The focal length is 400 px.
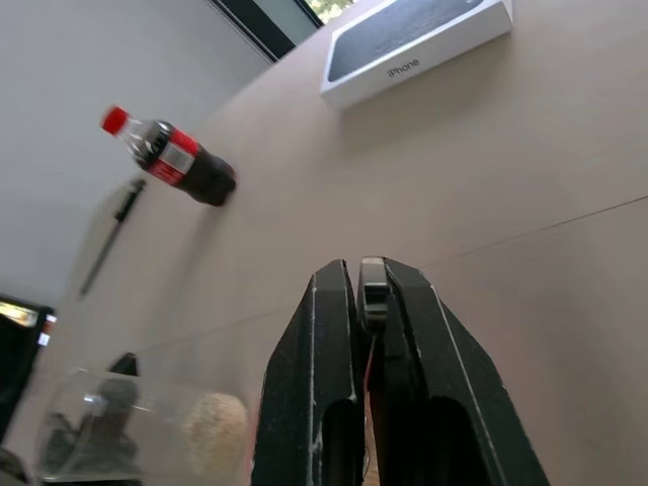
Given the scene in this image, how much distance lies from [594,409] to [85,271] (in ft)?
2.566

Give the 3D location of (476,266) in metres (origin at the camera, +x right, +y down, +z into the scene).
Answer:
(0.091, 0.014, 0.229)

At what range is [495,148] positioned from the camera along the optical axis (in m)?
0.253

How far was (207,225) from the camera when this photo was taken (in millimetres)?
483

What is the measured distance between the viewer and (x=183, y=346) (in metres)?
0.403

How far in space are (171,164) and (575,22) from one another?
37.1 cm

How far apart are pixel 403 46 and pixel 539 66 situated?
0.346ft

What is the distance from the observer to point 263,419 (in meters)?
0.058

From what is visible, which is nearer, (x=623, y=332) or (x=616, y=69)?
(x=623, y=332)

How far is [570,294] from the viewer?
0.626 ft

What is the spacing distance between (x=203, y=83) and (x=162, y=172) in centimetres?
49.6

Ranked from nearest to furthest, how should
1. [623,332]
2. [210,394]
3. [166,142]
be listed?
1. [623,332]
2. [210,394]
3. [166,142]

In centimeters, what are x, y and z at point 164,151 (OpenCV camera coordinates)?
(-16.3, -9.6, 41.9)

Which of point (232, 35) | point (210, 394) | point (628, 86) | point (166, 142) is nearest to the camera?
point (628, 86)

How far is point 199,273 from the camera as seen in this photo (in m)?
0.446

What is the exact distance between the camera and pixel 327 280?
0.080 m

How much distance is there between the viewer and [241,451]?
0.289 m

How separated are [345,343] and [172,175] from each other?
1.365 feet

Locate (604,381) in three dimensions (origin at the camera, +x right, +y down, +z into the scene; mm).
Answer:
(121, 59, 167)

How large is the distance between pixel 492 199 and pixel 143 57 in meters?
0.818

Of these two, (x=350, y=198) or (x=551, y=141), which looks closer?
(x=551, y=141)

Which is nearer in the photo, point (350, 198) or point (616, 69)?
point (616, 69)

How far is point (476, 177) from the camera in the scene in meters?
0.254
